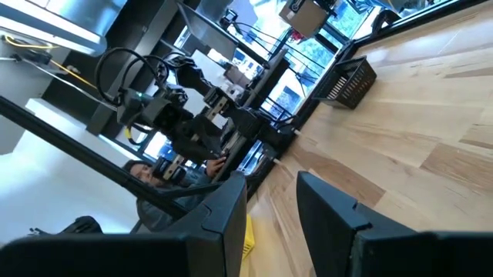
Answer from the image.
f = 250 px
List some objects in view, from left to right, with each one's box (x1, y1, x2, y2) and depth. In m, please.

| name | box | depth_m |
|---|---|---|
| computer monitor | [240, 48, 290, 108] | 1.161 |
| cardboard box | [279, 0, 328, 38] | 2.246 |
| black plastic basket | [314, 56, 377, 109] | 0.514 |

